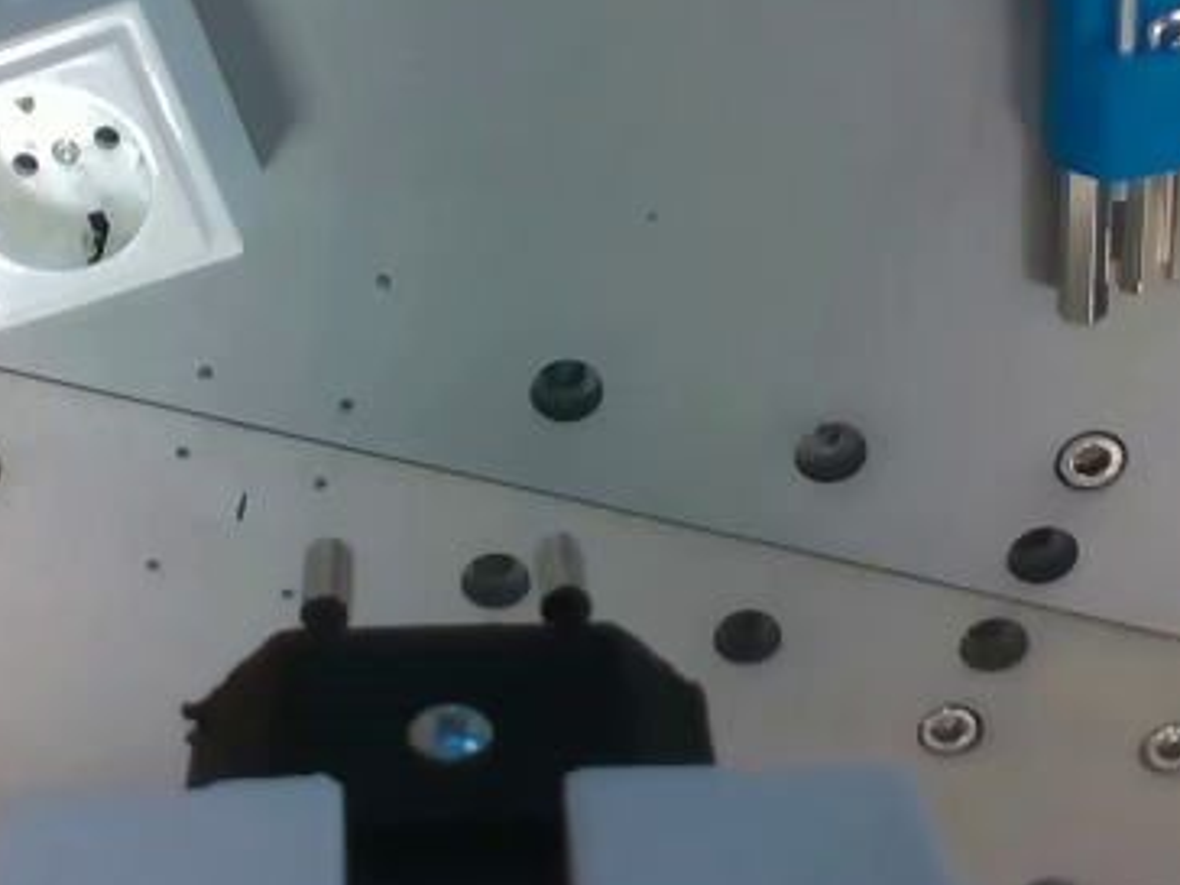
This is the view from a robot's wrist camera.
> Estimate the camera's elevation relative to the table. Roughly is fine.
It's 423 mm up.
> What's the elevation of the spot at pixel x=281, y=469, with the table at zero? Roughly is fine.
It's 0 mm up.
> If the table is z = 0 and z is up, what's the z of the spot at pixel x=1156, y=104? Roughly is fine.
Its height is 22 mm.
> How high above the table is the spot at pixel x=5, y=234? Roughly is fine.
It's 45 mm up.
